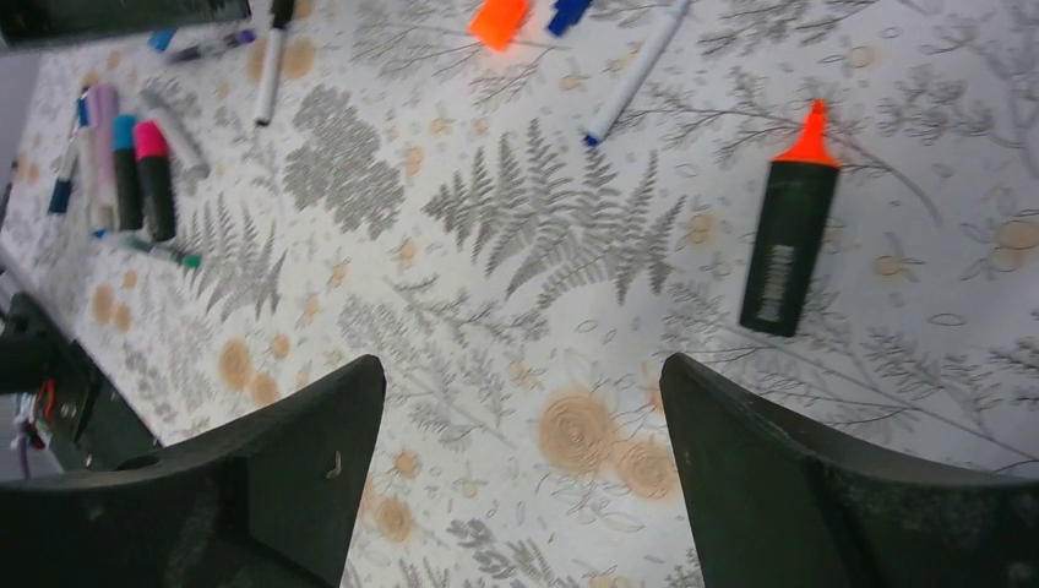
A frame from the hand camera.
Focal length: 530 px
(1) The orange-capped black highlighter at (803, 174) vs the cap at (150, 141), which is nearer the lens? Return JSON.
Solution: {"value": "orange-capped black highlighter"}
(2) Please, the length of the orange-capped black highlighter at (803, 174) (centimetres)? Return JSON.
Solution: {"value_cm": 9.9}
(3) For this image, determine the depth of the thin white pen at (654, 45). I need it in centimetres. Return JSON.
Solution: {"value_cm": 26.5}
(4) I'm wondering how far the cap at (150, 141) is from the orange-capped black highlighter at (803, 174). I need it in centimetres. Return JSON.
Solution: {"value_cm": 51.2}
